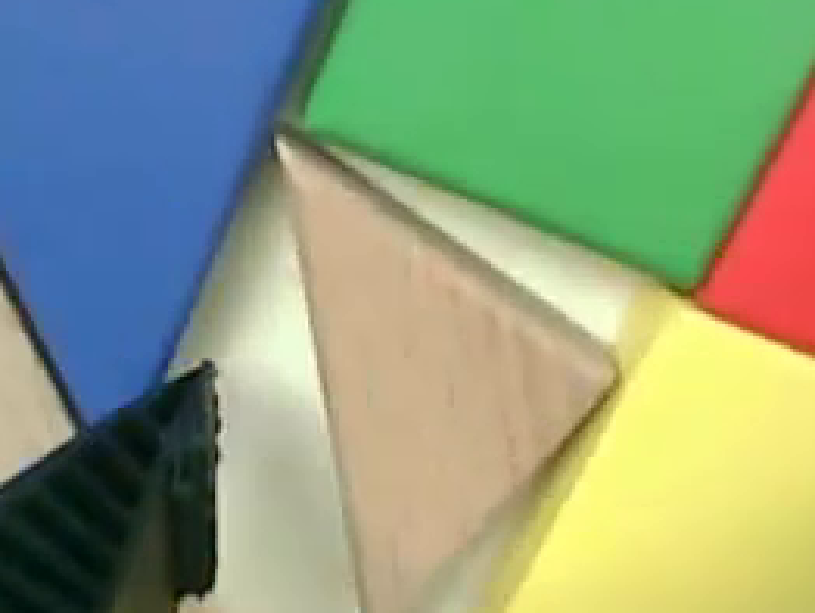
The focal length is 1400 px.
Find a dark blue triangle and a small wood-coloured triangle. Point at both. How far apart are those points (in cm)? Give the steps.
Dark blue triangle: pixel (116, 57), depth: about 11.0 cm
Small wood-coloured triangle: pixel (424, 378), depth: about 12.0 cm
Offset across the image: about 3.7 cm
Depth offset = 12.0 - 11.0 = 1.0 cm
Distance = sqrt(offset across the image^2 + depth offset^2) = sqrt(3.7^2 + 1.0^2) = 3.8 cm
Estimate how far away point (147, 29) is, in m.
0.109
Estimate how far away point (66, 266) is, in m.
0.116
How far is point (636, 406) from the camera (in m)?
0.118
